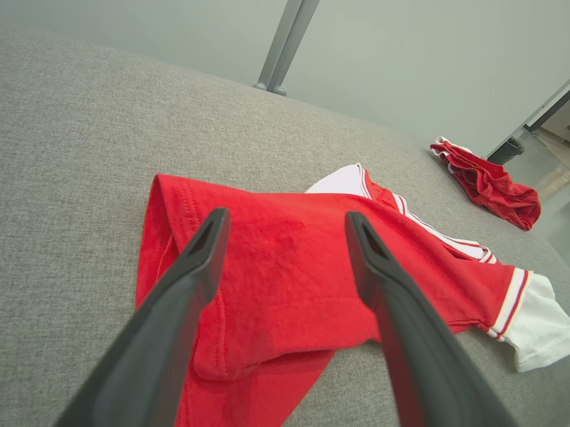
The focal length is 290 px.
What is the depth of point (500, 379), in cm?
25.0
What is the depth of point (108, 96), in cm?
26.2
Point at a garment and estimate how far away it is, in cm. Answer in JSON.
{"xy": [285, 315], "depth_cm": 15.1}
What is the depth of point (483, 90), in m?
0.877
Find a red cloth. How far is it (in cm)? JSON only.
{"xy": [506, 197], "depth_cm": 42.9}
